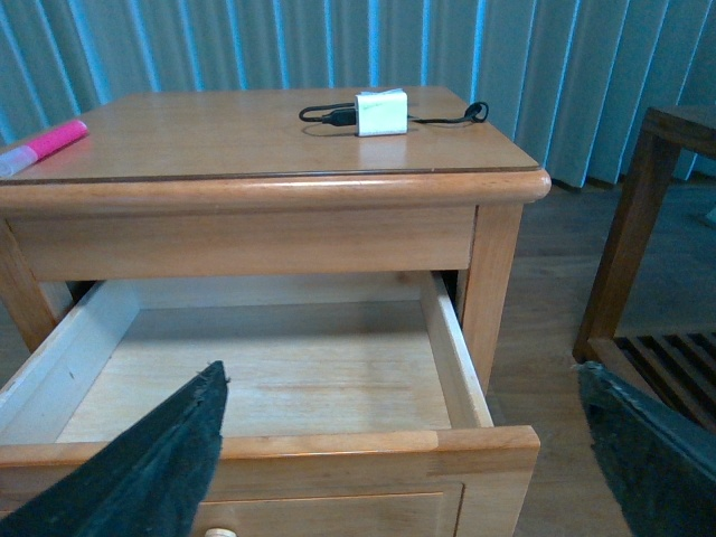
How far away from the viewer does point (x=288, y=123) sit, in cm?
Approximately 47.8 cm.

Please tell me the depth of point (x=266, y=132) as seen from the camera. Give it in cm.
The depth is 45.1 cm.

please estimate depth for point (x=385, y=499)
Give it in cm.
Depth: 25.8 cm.

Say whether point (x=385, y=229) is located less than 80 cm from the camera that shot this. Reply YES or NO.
YES

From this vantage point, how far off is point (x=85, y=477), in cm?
I'd estimate 6.5 cm.

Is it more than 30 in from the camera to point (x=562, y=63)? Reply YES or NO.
YES

